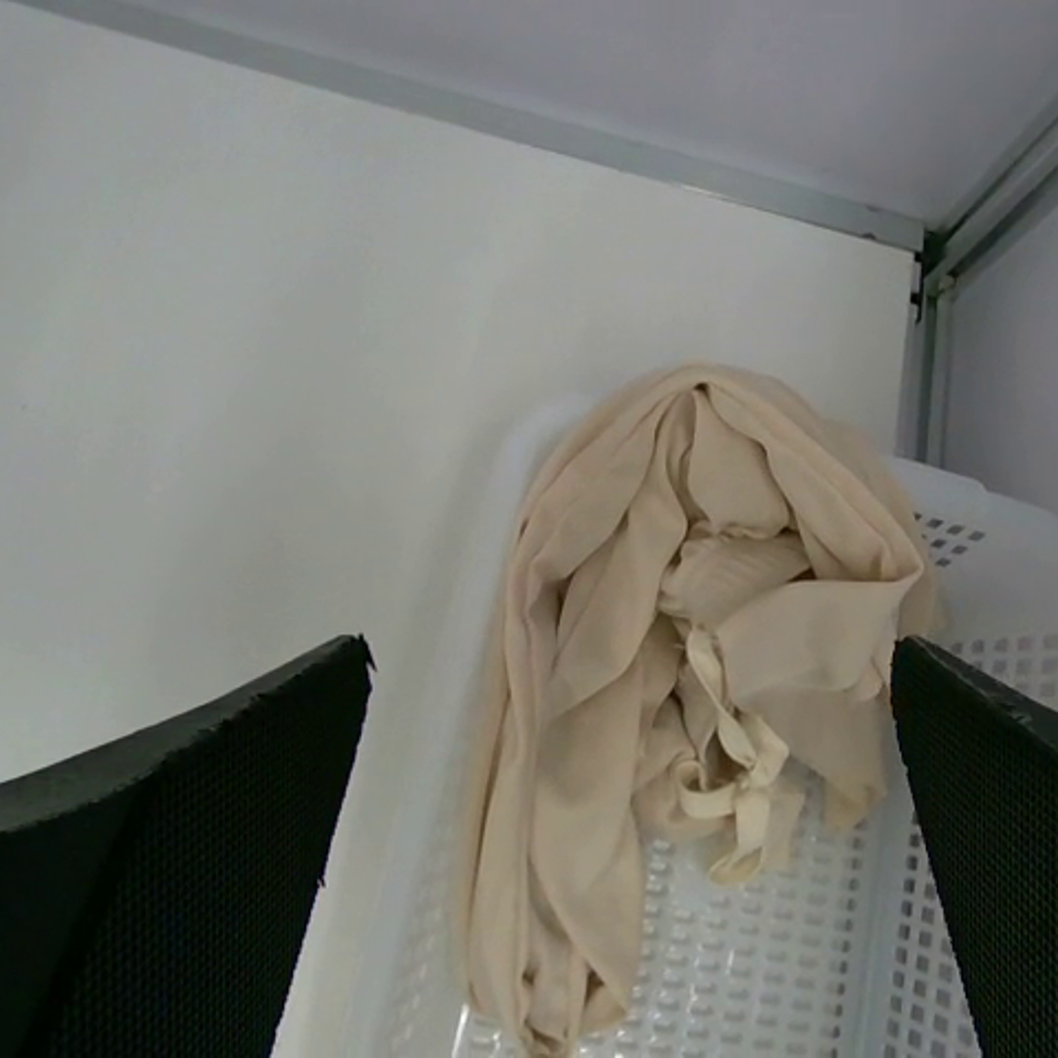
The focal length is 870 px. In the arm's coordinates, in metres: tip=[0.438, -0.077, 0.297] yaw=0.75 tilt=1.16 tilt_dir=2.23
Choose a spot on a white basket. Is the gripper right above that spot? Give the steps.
White basket: at (818, 959)
Spot straight below the gripper: (529, 723)
Offset right in the picture ≈ 0.148 m
Offset up in the picture ≈ -0.102 m
Picture right, in the arm's axes = (cos(yaw), sin(yaw)) = (cos(0.75), sin(0.75)) = (0.732, 0.682)
Picture up, in the arm's axes = (-sin(yaw), cos(yaw)) = (-0.682, 0.732)
Move = offset right * picture right + offset up * picture up = 0.148 * (0.732, 0.682) + (-0.102) * (-0.682, 0.732) = (0.178, 0.026) m
New position = tip + move = (0.438, -0.077) + (0.178, 0.026) = (0.616, -0.051) m
Distance to move = sqrt(0.178^2 + 0.026^2) = 0.180 m
Lined up (within 0.02 m)? 0.180 >= 0.02, so no
